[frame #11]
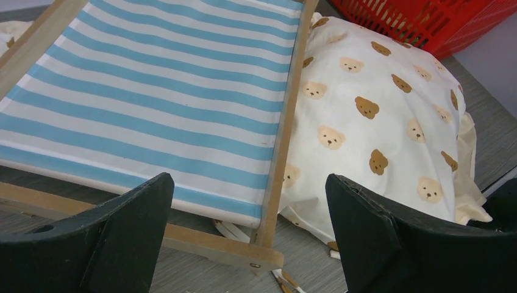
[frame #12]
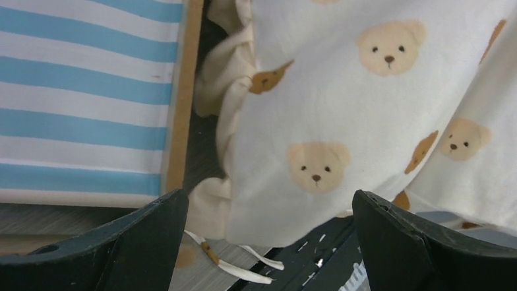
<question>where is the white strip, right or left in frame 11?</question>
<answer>left</answer>
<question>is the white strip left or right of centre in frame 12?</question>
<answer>left</answer>
